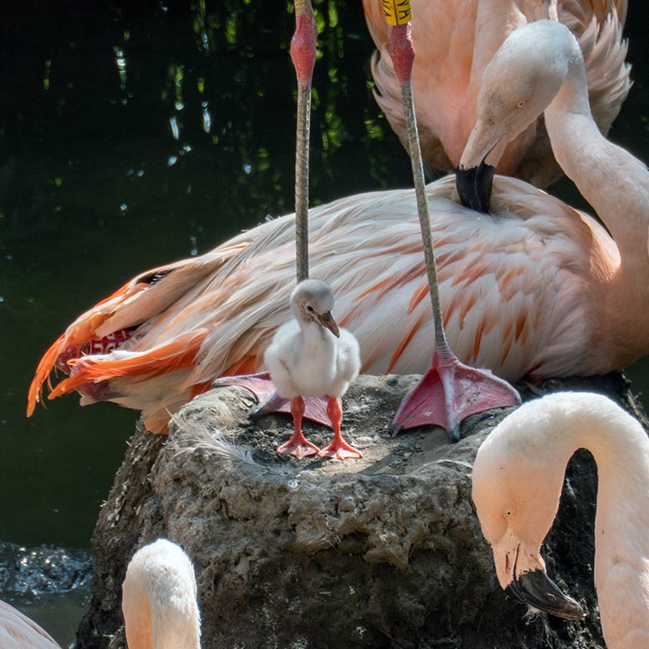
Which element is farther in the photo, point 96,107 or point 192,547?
point 96,107

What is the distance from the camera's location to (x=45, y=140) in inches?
591

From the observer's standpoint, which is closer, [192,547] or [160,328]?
[192,547]

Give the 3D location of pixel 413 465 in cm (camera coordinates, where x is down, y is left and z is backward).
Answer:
(38, -24, -605)

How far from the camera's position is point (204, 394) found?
6445 millimetres

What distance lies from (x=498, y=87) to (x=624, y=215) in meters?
0.59

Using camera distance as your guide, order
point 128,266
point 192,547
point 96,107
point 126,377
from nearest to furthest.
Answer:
point 192,547
point 126,377
point 128,266
point 96,107

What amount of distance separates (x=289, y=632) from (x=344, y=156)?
9.57 metres

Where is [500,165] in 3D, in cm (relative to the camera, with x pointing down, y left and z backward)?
(-65, -72, -929)

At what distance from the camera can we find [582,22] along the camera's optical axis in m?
9.77

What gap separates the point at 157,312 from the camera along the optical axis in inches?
298

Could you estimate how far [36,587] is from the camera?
897 cm

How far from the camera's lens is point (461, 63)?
30.3ft

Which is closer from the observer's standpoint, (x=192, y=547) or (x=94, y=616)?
(x=192, y=547)

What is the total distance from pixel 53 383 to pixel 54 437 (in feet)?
4.40

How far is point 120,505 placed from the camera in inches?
298

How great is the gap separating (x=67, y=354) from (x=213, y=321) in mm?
583

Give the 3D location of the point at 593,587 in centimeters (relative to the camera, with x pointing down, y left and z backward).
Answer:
(77, -79, -667)

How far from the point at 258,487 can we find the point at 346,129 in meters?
10.3

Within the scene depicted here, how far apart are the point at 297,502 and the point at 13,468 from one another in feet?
16.8

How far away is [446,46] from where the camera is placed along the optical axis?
9375 millimetres

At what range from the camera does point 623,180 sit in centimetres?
733

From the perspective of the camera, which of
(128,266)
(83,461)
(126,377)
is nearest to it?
(126,377)
